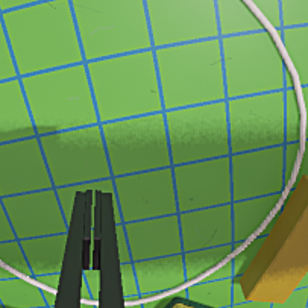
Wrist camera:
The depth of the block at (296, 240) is 240 mm.
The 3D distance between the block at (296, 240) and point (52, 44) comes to 185 mm.
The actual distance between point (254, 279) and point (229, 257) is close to 24 mm.
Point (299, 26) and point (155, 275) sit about 183 mm from each other.
